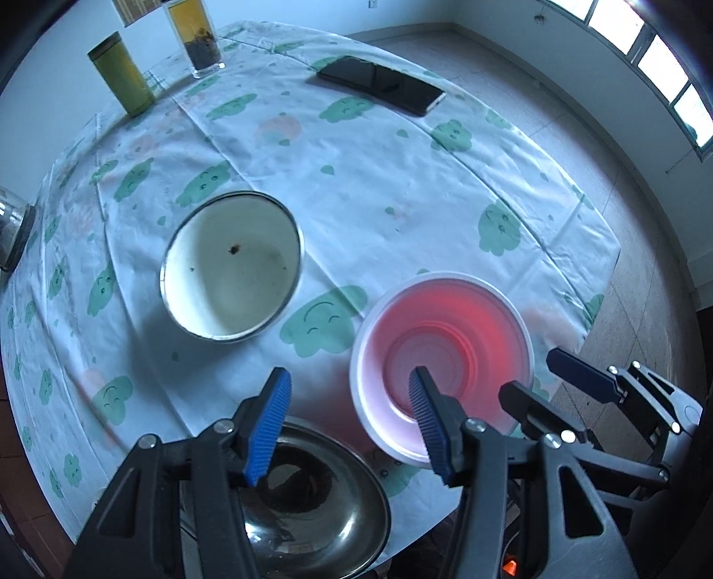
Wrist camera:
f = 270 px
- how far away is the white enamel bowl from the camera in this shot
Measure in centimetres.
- 21.1 cm
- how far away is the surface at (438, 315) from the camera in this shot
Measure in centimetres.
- 18.3 cm
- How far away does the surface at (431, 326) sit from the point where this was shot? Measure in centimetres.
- 19.6 cm
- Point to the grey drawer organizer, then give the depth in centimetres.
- Not in this picture
